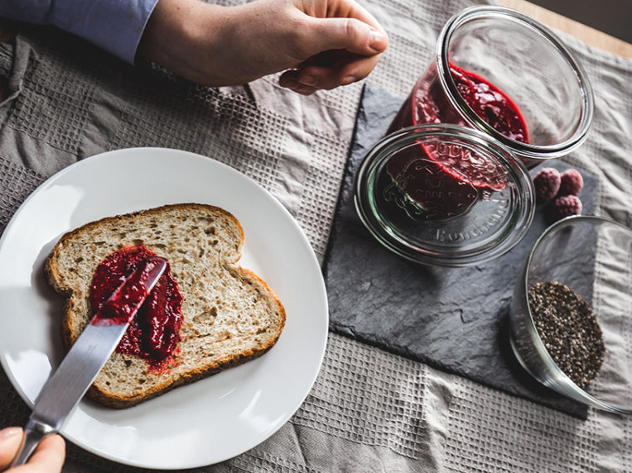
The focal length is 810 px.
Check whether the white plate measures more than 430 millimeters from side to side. No
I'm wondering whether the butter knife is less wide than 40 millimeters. Yes
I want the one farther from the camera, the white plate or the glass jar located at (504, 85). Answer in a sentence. I think the glass jar.
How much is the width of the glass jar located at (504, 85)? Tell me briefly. About 102 millimeters.
